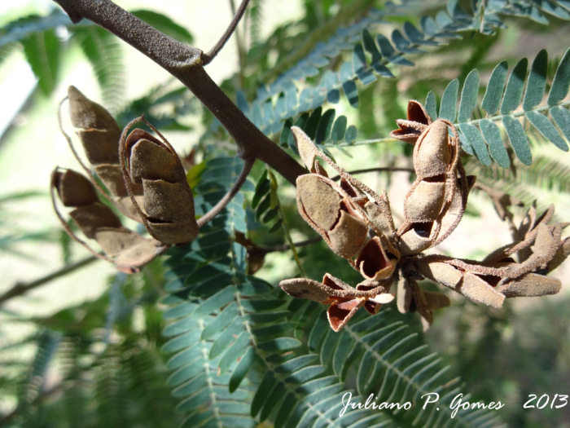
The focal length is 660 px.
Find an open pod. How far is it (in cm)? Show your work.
Pixel: (339, 297)
Endpoints: (279, 285), (391, 301)
Apparent size = √((391 − 279)² + (301 − 285)²) = 113 px
Real size ≈ 1.8 cm
Distance = focal length × real size ÷ apparent size = 660 × 1.8 ÷ 113 = 10.5 cm
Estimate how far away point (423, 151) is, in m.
0.10
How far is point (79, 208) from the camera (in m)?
0.14
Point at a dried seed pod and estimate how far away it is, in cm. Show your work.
Pixel: (433, 191)
Endpoints: (420, 251), (446, 121)
Apparent size = √((446 − 420)² + (251 − 121)²) = 133 px
Real size ≈ 2.1 cm
Distance = focal length × real size ÷ apparent size = 660 × 2.1 ÷ 133 = 10.4 cm
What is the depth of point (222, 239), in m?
0.14
